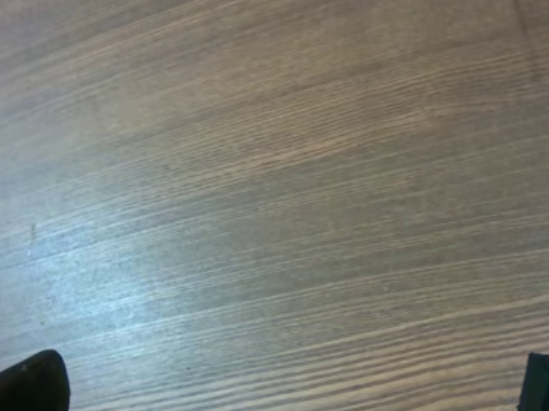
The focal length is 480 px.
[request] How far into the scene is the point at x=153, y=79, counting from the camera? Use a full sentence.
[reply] The scene depth at the point at x=153, y=79 is 37.2 centimetres.
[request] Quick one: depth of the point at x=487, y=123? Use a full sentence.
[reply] The scene depth at the point at x=487, y=123 is 29.8 centimetres.
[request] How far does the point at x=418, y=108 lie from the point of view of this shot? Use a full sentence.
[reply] The scene depth at the point at x=418, y=108 is 31.2 centimetres.
